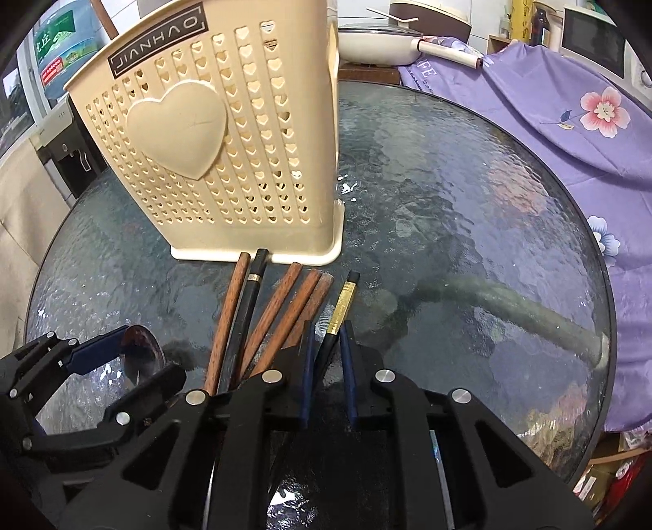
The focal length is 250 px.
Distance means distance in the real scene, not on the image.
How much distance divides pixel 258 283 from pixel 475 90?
687 millimetres

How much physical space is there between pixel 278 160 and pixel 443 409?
11.5 centimetres

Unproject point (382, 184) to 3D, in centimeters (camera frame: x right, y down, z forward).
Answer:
(5.0, -6.8, 20.7)

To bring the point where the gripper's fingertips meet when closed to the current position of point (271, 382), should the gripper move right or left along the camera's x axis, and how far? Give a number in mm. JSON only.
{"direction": "left", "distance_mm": 19}

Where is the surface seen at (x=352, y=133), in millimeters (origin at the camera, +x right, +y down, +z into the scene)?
(32, -154, 269)

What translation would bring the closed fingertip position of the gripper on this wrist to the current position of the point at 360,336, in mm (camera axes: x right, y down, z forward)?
(18, 4, 3)

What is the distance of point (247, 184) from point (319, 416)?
0.12 meters

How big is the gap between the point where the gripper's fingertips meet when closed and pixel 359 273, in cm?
4.3

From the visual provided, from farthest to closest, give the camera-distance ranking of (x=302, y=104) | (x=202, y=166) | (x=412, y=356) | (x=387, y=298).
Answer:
(x=387, y=298) > (x=412, y=356) > (x=202, y=166) > (x=302, y=104)

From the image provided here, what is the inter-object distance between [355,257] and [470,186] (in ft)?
0.46

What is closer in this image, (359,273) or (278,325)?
(278,325)

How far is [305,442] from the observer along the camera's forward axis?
0.330 feet

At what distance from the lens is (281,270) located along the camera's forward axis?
161 millimetres

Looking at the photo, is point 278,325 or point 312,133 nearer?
point 312,133

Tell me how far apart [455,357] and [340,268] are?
9.0cm

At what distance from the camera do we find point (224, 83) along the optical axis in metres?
0.07

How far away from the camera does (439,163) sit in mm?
225

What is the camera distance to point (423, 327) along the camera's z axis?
0.13 m

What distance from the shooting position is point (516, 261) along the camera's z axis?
0.15 metres

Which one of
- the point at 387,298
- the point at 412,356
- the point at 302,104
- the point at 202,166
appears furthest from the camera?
the point at 387,298

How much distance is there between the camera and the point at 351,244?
0.17m

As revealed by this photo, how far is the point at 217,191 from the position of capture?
4.65 inches

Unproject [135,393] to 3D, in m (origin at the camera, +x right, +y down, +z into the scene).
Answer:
(-0.084, 0.057, 0.075)

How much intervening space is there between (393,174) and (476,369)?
6.90 inches

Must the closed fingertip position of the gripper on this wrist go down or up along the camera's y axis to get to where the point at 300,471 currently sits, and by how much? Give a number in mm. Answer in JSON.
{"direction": "down", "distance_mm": 66}

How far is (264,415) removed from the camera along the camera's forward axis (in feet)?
0.20

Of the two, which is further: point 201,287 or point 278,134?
point 201,287
